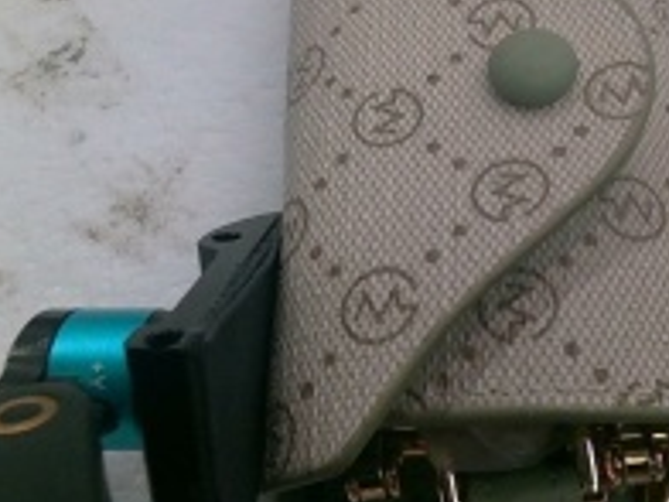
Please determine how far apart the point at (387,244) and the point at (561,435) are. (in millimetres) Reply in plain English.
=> Straight-line distance, the point at (387,244) to the point at (561,435): 29 millimetres.
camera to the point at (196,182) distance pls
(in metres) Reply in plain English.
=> From the viewpoint of this photo, the point at (196,182) is 0.125 metres away.
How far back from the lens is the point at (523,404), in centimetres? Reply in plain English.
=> From the lens, the point at (523,404) is about 7.5 centimetres away.
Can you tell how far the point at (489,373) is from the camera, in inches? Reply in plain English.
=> The distance between the lens and the point at (489,373) is 3.0 inches.
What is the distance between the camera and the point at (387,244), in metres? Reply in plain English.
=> From where the picture was taken, the point at (387,244) is about 0.083 metres away.
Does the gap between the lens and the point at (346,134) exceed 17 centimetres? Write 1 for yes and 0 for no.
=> 0
